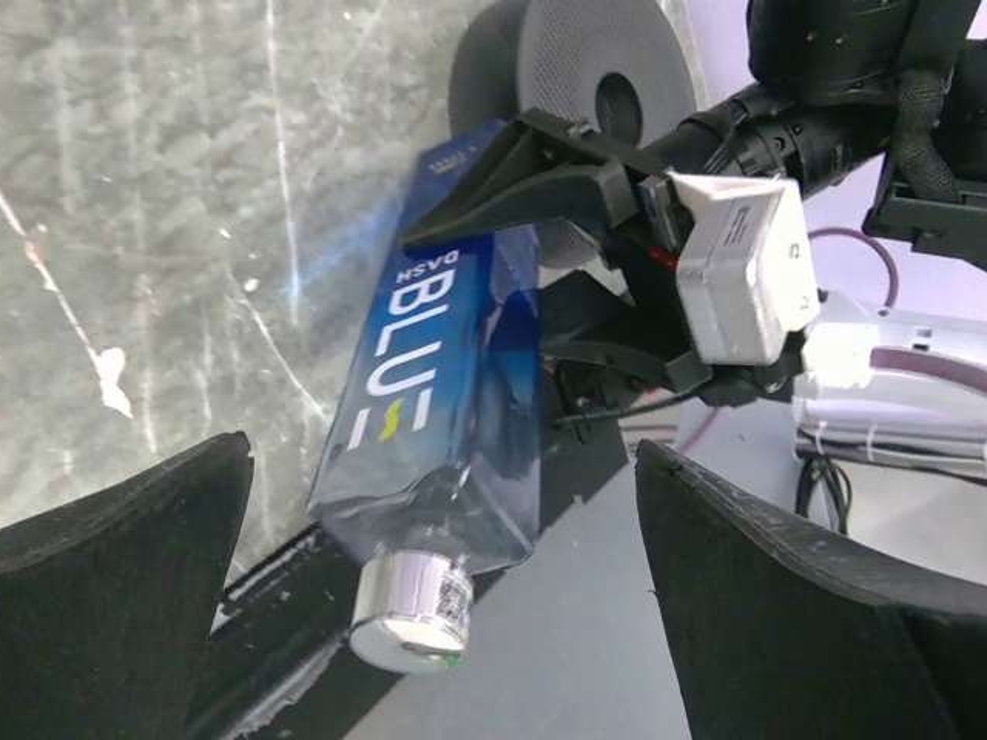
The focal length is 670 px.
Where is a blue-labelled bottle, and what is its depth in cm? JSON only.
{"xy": [423, 501], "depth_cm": 19.8}
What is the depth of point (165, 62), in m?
0.322
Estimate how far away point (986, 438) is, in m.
0.649
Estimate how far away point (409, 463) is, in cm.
20.3
